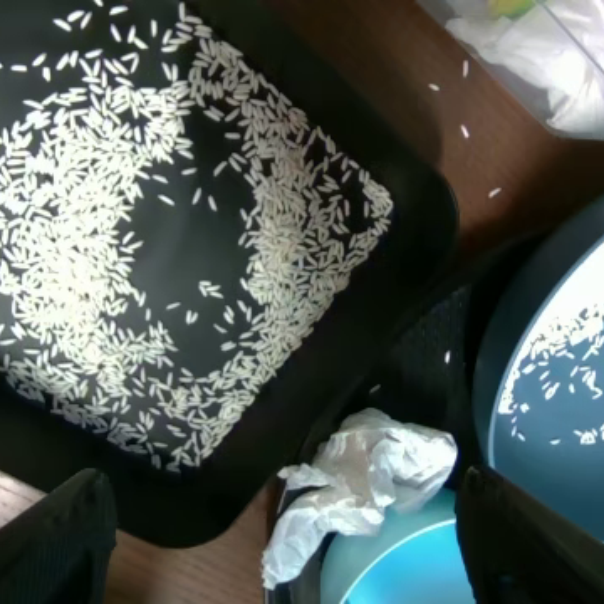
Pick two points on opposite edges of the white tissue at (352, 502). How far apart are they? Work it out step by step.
True size ≈ 4.6 cm
Endpoints: (321, 446), (371, 534)
Size in the image = √((371 − 321)² + (534 − 446)²) = 101 px
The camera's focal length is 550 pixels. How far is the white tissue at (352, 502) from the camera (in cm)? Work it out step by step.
Depth = focal length × true size ÷ size in the image = 550 × 4.6 ÷ 101 = 25.0 cm
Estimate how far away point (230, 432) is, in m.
0.253
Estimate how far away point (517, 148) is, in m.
0.258
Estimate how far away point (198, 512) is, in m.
0.238
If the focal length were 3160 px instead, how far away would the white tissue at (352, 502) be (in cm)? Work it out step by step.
Depth = focal length × true size ÷ size in the image = 3160 × 4.6 ÷ 101 = 143.9 cm
